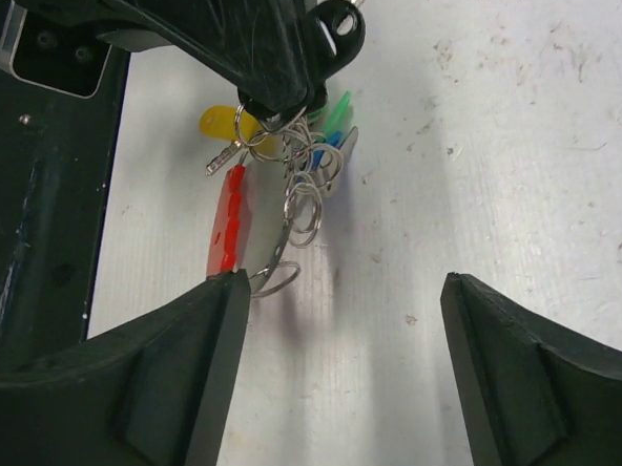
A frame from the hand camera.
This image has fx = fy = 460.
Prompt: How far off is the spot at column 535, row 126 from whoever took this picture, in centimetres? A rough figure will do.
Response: 23 centimetres

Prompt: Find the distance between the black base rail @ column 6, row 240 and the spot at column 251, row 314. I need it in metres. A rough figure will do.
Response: 0.19 metres

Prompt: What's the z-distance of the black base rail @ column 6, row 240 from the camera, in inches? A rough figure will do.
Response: 13 inches

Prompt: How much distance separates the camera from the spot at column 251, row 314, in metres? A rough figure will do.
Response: 0.25 metres

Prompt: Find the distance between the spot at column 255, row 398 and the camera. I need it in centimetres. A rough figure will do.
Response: 24 centimetres

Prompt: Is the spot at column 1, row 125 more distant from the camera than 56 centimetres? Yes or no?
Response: No

